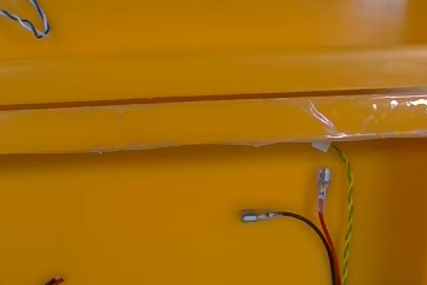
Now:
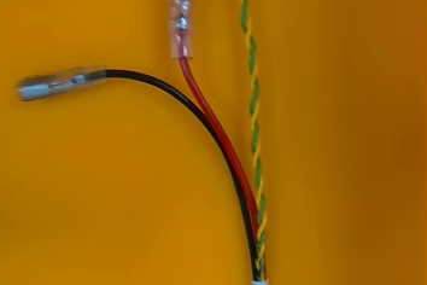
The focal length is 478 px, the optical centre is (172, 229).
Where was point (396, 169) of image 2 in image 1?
[409, 270]
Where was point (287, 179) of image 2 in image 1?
[357, 270]
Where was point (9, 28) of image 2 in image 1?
[239, 187]
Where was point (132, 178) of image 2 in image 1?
[282, 262]
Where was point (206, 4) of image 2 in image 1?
[333, 187]
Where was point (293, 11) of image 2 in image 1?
[372, 194]
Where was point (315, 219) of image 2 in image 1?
out of view
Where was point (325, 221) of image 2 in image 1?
out of view
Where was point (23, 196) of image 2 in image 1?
[226, 266]
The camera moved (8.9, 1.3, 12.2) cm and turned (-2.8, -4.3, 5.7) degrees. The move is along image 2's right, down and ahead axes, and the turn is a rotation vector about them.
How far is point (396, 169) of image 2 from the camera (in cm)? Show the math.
Same point in image 1: (409, 270)
Lens distortion: small
Corrected for the turn = (409, 270) rotated by (2.8, 4.3, -5.7) degrees = (457, 221)
Shift in x = 457 - 396 = 61 px
Pixels from centre = 457 - 172 = 285 px
Depth = (focal length * move right - pixels from centre * move ahead) / shift = (478 * 8.9 - 285 * 12.2) / 61 = (4254.2 - 3477) / 61 = 777.2 / 61 = 12.7 cm
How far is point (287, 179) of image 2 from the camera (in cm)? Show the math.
Same point in image 1: (357, 270)
Lens distortion: small
Corrected for the turn = (357, 270) rotated by (2.8, 4.3, -5.7) degrees = (401, 227)
Shift in x = 401 - 287 = 114 px
Pixels from centre = 401 - 172 = 229 px
Depth = (focal length * move right - pixels from centre * move ahead) / shift = (478 * 8.9 - 229 * 12.2) / 114 = (4254.2 - 2793.8) / 114 = 1460.4 / 114 = 12.8 cm
